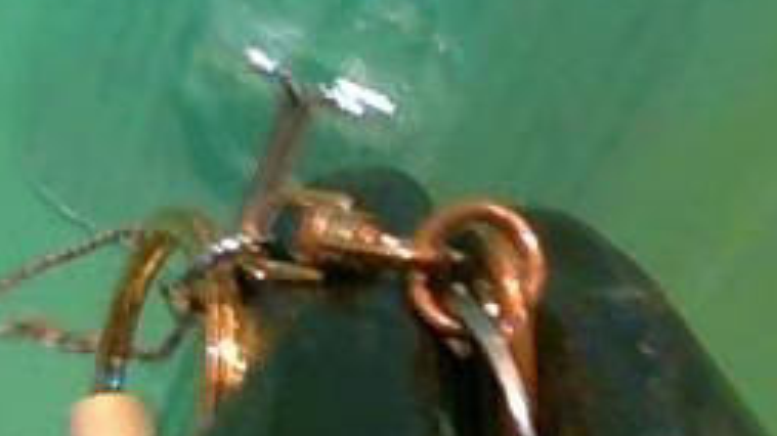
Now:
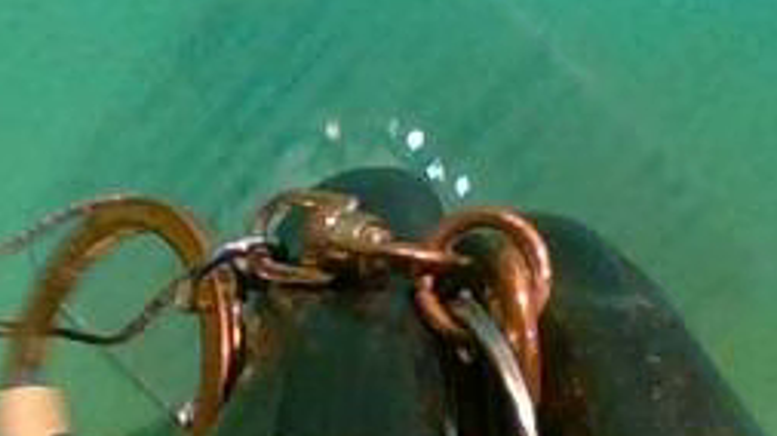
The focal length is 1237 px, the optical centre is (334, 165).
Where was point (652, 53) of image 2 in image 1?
out of view
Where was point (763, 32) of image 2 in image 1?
out of view
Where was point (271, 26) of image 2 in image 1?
out of view
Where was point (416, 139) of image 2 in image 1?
out of view
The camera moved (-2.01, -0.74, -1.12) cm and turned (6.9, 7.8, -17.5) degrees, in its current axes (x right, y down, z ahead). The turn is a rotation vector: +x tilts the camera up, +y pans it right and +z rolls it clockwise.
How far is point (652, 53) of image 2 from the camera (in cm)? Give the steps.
Match in image 1: out of view, so can't triangulate
Depth by eye ≈ 12.4 cm
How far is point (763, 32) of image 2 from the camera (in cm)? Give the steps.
Match in image 1: out of view, so can't triangulate
Depth by eye ≈ 12.0 cm
